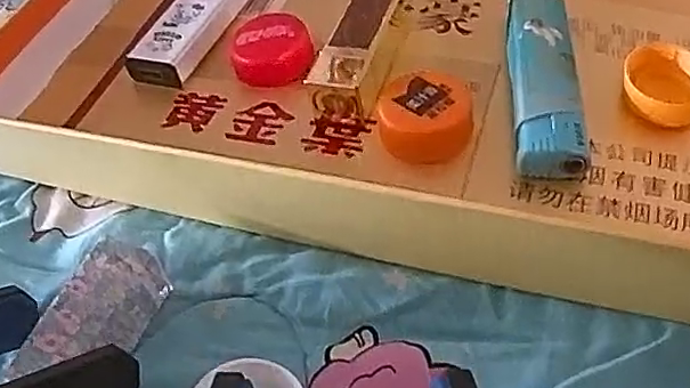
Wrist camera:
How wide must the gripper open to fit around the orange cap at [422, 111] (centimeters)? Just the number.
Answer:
3.0
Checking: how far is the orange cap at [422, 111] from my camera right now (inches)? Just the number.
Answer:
8.3
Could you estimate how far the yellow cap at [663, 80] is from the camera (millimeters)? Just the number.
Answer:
215
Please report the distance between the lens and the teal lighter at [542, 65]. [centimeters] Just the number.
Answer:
21.5
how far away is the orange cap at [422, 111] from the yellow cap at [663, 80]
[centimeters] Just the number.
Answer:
8.4
